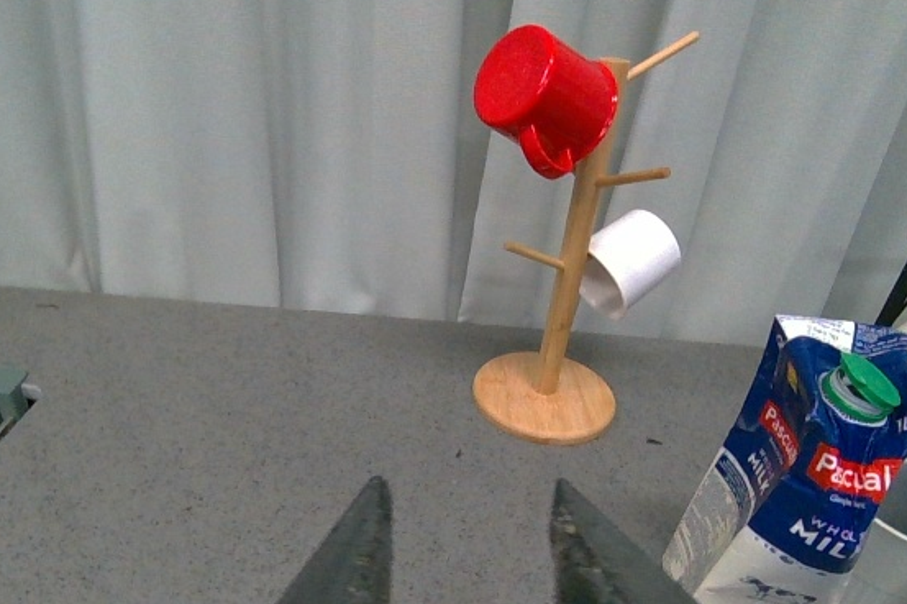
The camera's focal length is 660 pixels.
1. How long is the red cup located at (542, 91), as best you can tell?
9cm
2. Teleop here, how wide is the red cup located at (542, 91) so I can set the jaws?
7cm
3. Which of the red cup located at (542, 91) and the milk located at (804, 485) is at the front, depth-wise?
the milk
